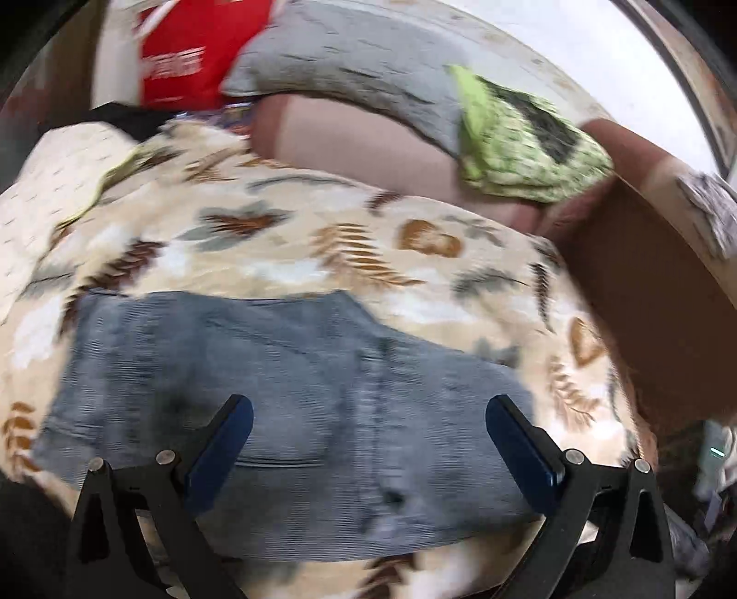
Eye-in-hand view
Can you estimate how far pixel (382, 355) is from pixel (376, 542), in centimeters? 16.3 centimeters
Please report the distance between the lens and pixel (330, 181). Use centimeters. 52.2 centimeters
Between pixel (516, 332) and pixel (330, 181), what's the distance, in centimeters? 44.1 centimeters
